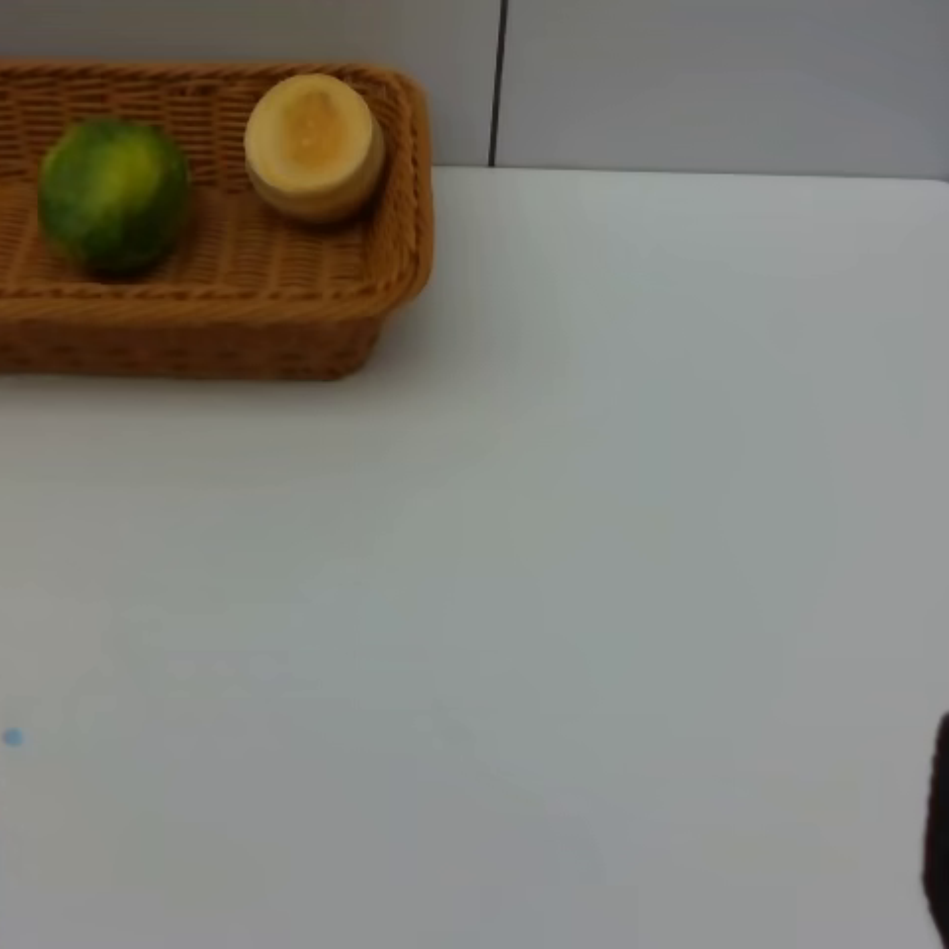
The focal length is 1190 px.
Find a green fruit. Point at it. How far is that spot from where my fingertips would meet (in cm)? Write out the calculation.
Where the fingertips would meet: pixel (459, 788), depth ≈ 12.0 cm
Green fruit: pixel (115, 188), depth ≈ 53.6 cm
Forward = object depth − fingertip depth = 53.6 − 12.0 = 41.6 cm
Right of the fingertips ≈ -13.8 cm
Down from the fingertips ≈ -16.2 cm
Straight-line distance = √(forward² + right² + down²) = √(41.6² + (-13.8)² + (-16.2)²) = 46.7 cm
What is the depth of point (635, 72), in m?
0.608
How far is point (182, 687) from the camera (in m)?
0.427
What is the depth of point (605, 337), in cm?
55.8
